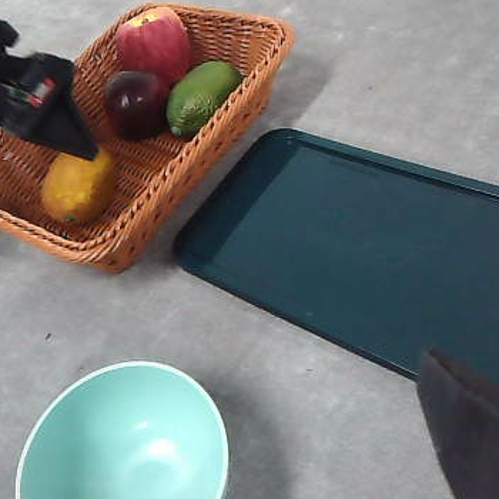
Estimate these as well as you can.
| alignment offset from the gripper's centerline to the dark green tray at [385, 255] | 14.3 centimeters to the right, 11.6 centimeters down |
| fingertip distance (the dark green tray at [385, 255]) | 35.6 centimeters |
